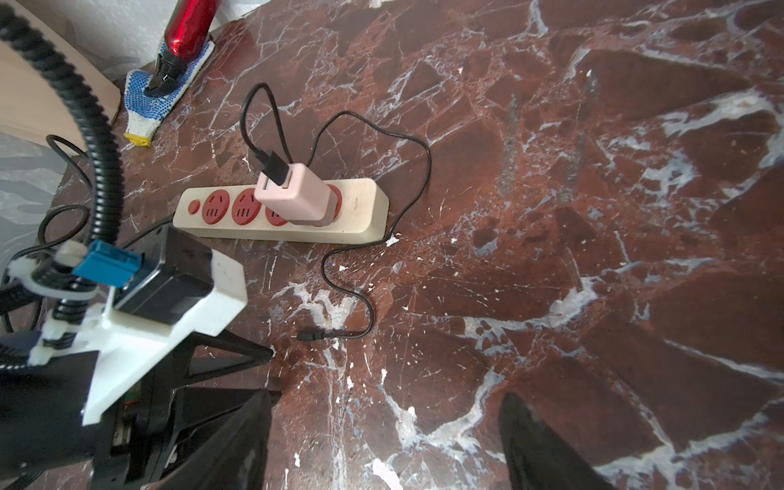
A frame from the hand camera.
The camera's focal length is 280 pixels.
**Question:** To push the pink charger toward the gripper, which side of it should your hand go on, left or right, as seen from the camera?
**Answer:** left

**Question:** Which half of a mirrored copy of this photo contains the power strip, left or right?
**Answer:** right

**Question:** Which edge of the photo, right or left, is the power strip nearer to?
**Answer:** left

